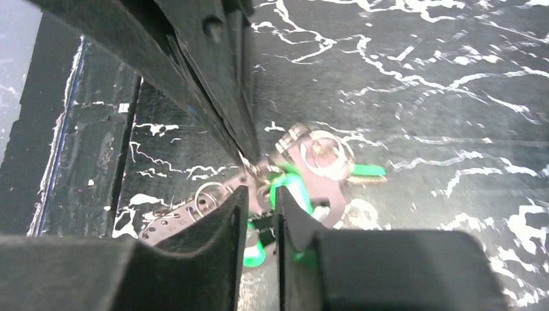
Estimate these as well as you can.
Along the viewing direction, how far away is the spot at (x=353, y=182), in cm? Approx. 22.0cm
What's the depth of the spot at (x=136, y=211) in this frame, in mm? Approx. 238mm
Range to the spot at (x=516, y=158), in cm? Approx. 20.8cm
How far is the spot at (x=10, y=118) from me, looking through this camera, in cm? Approx. 27.5cm
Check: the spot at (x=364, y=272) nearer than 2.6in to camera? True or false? True
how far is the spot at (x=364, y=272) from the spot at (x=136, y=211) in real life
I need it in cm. Approx. 24.6cm
